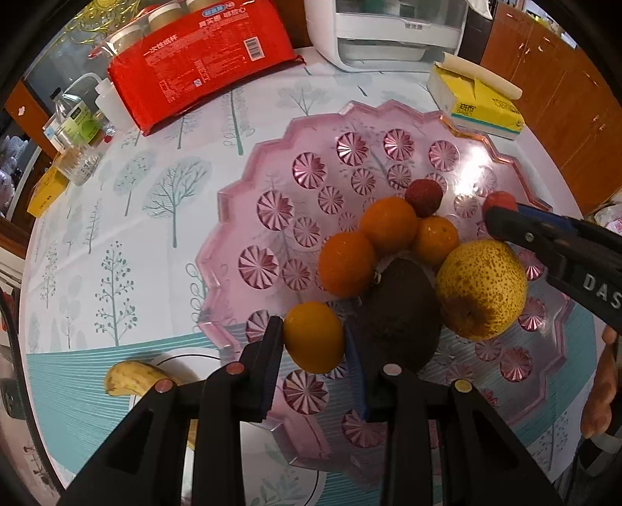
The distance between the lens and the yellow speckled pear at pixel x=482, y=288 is eleven centimetres.
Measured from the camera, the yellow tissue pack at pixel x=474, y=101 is twenty centimetres away.
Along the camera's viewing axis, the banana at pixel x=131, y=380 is fourteen centimetres out.
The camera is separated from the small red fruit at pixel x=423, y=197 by sixteen centimetres.
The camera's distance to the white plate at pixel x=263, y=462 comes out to fifteen centimetres.
